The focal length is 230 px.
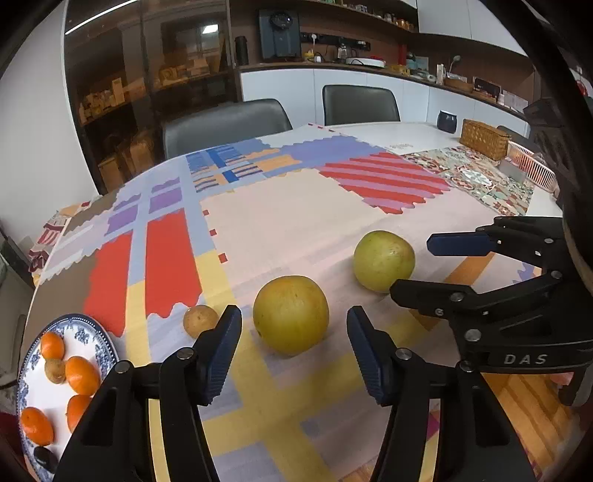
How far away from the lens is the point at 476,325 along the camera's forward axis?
0.072 m

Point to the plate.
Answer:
[94, 330]

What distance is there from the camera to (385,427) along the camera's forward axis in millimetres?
101

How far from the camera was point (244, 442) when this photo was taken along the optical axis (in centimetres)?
10.0

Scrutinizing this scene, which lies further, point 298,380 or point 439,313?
point 298,380

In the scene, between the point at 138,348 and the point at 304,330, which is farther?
the point at 138,348

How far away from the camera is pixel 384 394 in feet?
0.201

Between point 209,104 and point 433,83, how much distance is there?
5.644ft

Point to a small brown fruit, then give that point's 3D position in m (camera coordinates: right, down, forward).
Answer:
(200, 320), at (-0.065, 0.047, 0.144)

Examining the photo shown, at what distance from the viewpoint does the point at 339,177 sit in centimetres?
33.3

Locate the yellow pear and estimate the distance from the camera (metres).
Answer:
(291,313), 0.123 metres

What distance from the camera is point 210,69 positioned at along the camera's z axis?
81.5 centimetres

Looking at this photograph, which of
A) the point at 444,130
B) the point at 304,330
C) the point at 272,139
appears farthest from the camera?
the point at 444,130

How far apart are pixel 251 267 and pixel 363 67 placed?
4.681 feet

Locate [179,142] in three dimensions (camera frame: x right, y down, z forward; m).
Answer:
(-0.299, -0.288, 0.492)

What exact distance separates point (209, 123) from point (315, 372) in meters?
0.619

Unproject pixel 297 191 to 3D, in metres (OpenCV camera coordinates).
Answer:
(0.005, -0.083, 0.306)

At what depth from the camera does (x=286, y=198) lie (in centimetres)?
29.5

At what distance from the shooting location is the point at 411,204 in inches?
10.74

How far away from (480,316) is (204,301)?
0.194 metres
